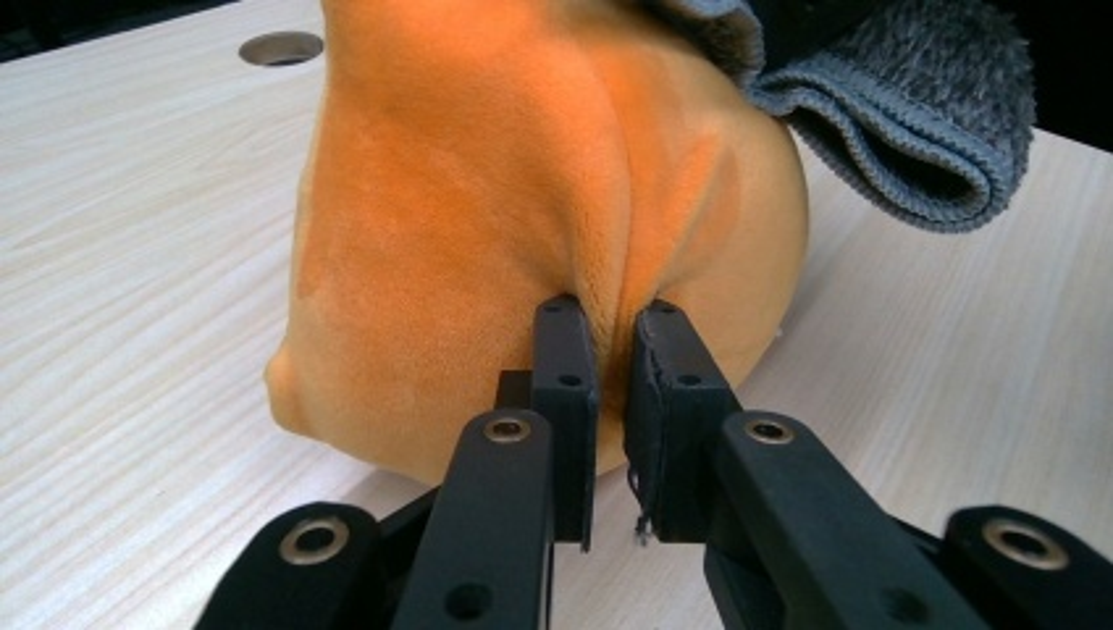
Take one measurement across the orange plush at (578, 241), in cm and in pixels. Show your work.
True size ≈ 10.3 cm
Edge pixels: (295, 241), (804, 241)
Size in the image = 804 - 295 = 509 px
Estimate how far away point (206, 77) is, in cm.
32.0
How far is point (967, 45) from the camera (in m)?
0.112
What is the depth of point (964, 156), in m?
0.109
